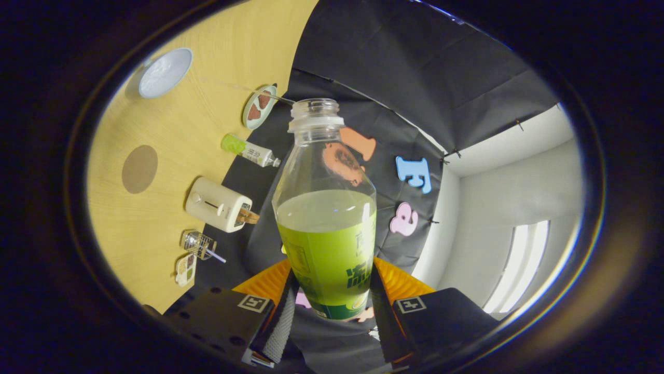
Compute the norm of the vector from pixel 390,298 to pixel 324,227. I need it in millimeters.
64
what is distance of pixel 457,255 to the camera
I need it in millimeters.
1503
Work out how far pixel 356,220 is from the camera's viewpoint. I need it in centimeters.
8.4
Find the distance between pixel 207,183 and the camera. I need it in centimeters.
38.4
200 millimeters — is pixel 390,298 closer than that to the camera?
Yes
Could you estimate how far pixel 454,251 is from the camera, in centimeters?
156.9
